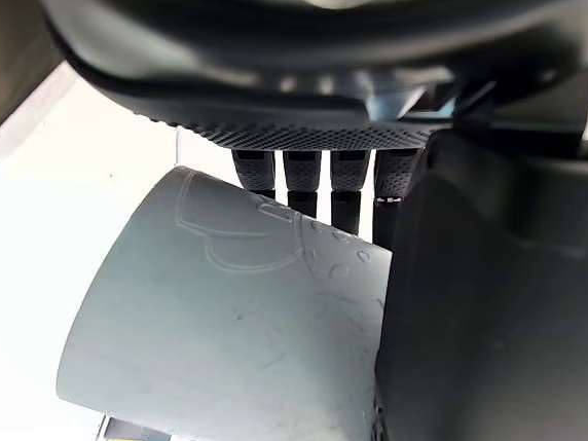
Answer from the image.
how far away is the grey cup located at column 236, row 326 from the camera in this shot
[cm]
About 6.6 cm.
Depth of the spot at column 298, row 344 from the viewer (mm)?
Somewhere near 67 mm.
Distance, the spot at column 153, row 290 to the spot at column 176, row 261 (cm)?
About 0.7 cm.
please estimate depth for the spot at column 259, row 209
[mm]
That's 82 mm.
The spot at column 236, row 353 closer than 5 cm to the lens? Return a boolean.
false
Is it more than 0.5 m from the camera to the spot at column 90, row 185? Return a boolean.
false
